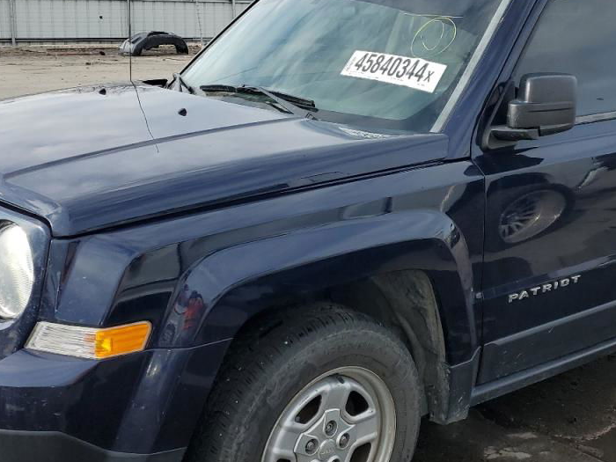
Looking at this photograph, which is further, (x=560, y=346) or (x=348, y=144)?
(x=560, y=346)

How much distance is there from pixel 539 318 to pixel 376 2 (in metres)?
1.41

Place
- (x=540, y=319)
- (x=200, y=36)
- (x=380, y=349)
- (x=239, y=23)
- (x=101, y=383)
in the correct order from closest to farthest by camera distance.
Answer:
1. (x=101, y=383)
2. (x=380, y=349)
3. (x=540, y=319)
4. (x=239, y=23)
5. (x=200, y=36)

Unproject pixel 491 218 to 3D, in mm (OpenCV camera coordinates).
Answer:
(622, -42, 2970)

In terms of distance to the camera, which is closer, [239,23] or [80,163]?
[80,163]

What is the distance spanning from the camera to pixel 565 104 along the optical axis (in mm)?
2895

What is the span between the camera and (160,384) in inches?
90.9

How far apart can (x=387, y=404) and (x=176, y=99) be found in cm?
146

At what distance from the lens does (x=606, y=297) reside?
3.49m

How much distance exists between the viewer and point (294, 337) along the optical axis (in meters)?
2.55

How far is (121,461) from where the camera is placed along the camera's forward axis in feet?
7.69

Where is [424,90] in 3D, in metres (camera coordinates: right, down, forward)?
(0.41, -0.49, 3.08)

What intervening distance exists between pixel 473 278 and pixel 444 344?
243 mm

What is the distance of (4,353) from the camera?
2323 millimetres

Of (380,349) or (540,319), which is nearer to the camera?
(380,349)

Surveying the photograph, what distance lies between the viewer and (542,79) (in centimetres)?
284

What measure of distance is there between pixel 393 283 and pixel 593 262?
96 centimetres

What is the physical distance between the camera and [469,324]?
9.70 feet

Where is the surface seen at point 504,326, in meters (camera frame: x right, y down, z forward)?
(0.70, 0.34, 3.13)

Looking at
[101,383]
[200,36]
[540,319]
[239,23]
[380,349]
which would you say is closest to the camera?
[101,383]

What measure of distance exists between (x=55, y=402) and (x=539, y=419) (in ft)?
7.82

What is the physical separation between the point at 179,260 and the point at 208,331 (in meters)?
0.20

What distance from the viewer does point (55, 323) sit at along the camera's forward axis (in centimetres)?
228
